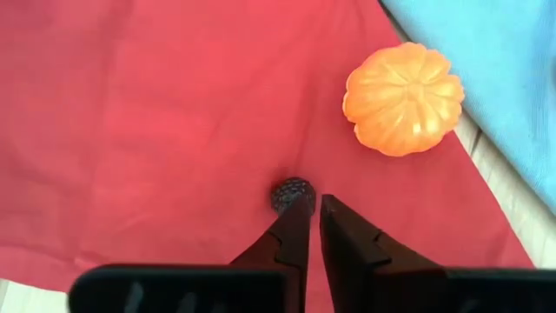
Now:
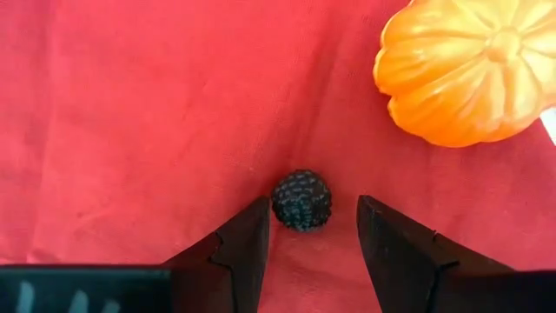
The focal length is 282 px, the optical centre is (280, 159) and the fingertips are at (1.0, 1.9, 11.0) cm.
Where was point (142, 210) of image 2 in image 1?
[175, 213]
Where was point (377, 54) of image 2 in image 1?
[344, 95]
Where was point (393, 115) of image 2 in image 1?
[357, 136]
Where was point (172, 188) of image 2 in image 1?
[200, 193]
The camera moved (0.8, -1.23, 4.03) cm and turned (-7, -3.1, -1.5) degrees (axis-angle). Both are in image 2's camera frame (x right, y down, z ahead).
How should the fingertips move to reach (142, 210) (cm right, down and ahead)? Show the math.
Match in image 1: (175, 213)
Lens distortion: small
Corrected for the turn = (175, 213) rotated by (7, 3.1, 1.5) degrees = (193, 175)
Parallax in x = 193 − 142 = 51 px
Pixels from centre = 193 − 280 = -87 px
Depth = (focal length × move right − pixels from centre × move ahead) / parallax = (282 × 0.8 − (-87) × 4.03) / 51 = (225.6 − (-350.61)) / 51 = 576.21 / 51 = 11.3 cm
Right of the camera = (x − centre x) × depth / focal length = (142 − 280) × 11.3 / 282 = -5.5 cm
Down from the camera = (y − centre y) × depth / focal length = (210 − 159) × 11.3 / 282 = 2.0 cm
From the fingertips = (right, down, depth) − fingertips = (-5.5, 2.0, 11.3) − (1.0, 1.9, 11.0) = (-6.5, 0.1, 0.3) cm
Between the fingers? no
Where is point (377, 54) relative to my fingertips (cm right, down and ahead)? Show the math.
Match in image 1: (344, 95)
Lens distortion: small
Corrected for the turn = (344, 95) rotated by (7, 3.1, 1.5) degrees = (365, 58)
Parallax in x = 365 − 377 = -12 px
Pixels from centre = 365 − 280 = 85 px
Depth = (focal length × move right − pixels from centre × move ahead) / parallax = (282 × 0.8 − 85 × 4.03) / (-12) = (225.6 − 342.55) / (-12) = -116.95 / (-12) = 9.7 cm
Right of the camera = (x − centre x) × depth / focal length = (377 − 280) × 9.7 / 282 = 3.3 cm
Down from the camera = (y − centre y) × depth / focal length = (54 − 159) × 9.7 / 282 = -3.6 cm
From the fingertips = (right, down, depth) − fingertips = (3.3, -3.6, 9.7) − (1.0, 1.9, 11.0) = (2.3, -5.5, -1.3) cm
Between the fingers? no
